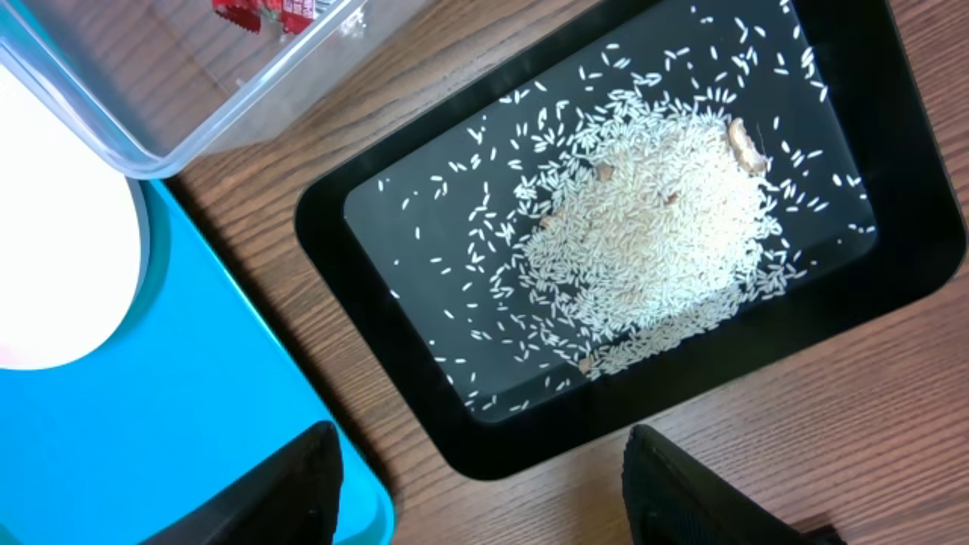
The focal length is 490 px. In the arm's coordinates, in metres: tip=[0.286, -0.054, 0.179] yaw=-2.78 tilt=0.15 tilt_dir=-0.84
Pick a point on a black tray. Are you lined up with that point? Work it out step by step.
Black tray: at (883, 267)
Going straight down, the gripper lands at: (500, 237)
Gap right in the picture ≈ 0.202 m
Gap up in the picture ≈ -0.010 m
Picture right, in the arm's axes = (cos(yaw), sin(yaw)) = (cos(-2.78), sin(-2.78)) = (-0.935, -0.354)
Picture up, in the arm's axes = (-sin(yaw), cos(yaw)) = (0.354, -0.935)
Move = gap right × picture right + gap up × picture up = 0.202 × (-0.935, -0.354) + (-0.010) × (0.354, -0.935) = (-0.192, -0.062) m
New position = tip + move = (0.286, -0.054) + (-0.192, -0.062) = (0.094, -0.116) m
Distance to move = √((-0.192)² + (-0.062)²) = 0.202 m
Lined up (within 0.02 m)? 0.202 ≥ 0.02, so no
